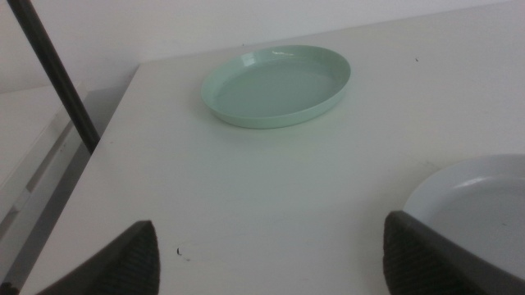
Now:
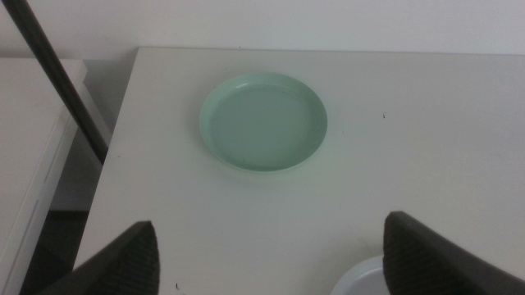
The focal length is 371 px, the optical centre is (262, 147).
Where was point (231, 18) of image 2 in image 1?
[228, 9]
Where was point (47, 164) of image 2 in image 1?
[30, 164]
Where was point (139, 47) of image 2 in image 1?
[140, 65]
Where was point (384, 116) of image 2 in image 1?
[417, 60]
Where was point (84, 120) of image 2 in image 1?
[69, 97]
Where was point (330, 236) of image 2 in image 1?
[382, 167]
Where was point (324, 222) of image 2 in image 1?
[371, 155]
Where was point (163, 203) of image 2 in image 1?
[161, 173]
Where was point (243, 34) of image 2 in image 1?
[243, 26]
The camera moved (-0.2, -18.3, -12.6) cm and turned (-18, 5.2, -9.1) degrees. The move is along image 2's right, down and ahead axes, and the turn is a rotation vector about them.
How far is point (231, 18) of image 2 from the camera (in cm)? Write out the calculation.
Same point in image 1: (228, 9)
Lens distortion: small
Corrected for the turn = (228, 9) rotated by (18, -5.2, 9.1) degrees = (221, -157)
Shift in y = -157 − 18 = -175 px
Pixels from centre = -157 − 147 = -304 px
Depth = (focal length × move down − pixels from centre × move ahead) / shift = (371 × (-18.3) − (-304) × (-12.6)) / (-175) = (-6789.3 − 3830.4) / (-175) = -10619.7 / (-175) = 60.7 cm
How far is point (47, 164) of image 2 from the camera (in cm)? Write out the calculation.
Same point in image 1: (30, 164)
Lens distortion: small
Corrected for the turn = (30, 164) rotated by (18, -5.2, 9.1) degrees = (-24, -3)
Shift in y = -3 − 164 = -167 px
Pixels from centre = -3 − 147 = -150 px
Depth = (focal length × move down − pixels from centre × move ahead) / shift = (371 × (-18.3) − (-150) × (-12.6)) / (-167) = (-6789.3 − 1890) / (-167) = -8679.3 / (-167) = 52.0 cm
